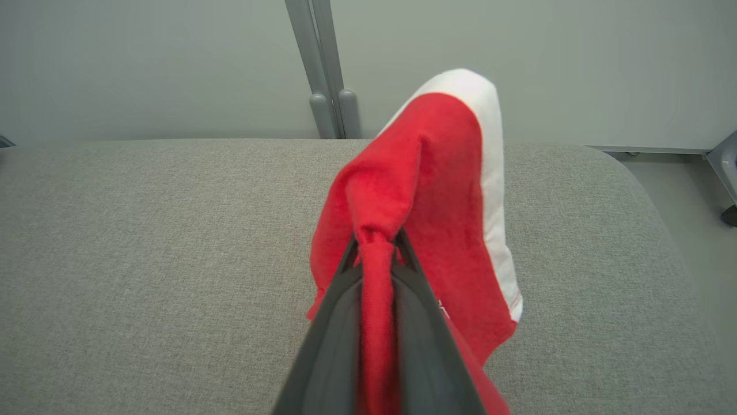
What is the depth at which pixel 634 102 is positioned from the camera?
1.847 feet

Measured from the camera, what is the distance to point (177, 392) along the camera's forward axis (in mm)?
215

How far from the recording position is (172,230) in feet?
0.938

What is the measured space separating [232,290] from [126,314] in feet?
0.313

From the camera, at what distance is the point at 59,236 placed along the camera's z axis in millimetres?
291

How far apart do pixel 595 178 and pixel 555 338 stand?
19.8 centimetres

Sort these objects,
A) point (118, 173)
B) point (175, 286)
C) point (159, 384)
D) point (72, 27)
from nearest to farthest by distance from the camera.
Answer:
1. point (159, 384)
2. point (175, 286)
3. point (118, 173)
4. point (72, 27)

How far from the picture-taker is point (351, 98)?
0.596 meters

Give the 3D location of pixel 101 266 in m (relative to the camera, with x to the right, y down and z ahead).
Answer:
(-0.262, 0.058, 0.269)

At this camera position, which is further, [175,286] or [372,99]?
[372,99]

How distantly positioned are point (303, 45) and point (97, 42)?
0.376m

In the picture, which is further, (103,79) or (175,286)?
(103,79)

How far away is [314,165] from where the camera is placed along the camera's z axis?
0.334 meters

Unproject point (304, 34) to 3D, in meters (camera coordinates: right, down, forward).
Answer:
(-0.110, -0.297, 0.484)

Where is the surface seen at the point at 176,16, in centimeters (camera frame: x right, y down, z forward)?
(-31.8, -31.4, 45.4)

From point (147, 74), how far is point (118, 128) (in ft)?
0.752

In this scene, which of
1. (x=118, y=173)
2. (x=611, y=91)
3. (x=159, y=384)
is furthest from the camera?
(x=611, y=91)

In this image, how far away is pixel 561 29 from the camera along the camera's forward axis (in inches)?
17.76

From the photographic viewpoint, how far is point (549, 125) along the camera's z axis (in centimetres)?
63.3

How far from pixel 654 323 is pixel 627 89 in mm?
520

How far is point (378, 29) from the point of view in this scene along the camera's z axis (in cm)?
47.6

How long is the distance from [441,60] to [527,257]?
407 millimetres
